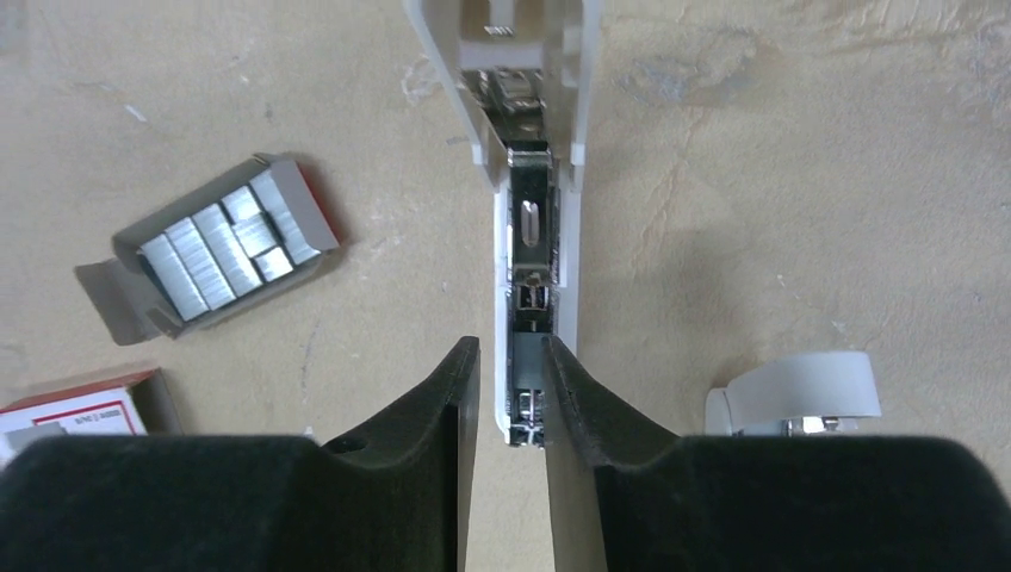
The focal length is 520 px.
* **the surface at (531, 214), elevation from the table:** 0.04 metres
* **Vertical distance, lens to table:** 0.19 metres
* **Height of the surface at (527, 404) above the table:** 0.03 metres
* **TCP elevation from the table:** 0.05 metres
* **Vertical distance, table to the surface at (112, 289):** 0.02 metres
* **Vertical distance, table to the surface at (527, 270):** 0.04 metres
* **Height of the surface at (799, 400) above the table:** 0.06 metres
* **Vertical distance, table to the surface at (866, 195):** 0.00 metres
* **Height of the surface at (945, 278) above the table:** 0.00 metres
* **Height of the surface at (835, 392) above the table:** 0.07 metres
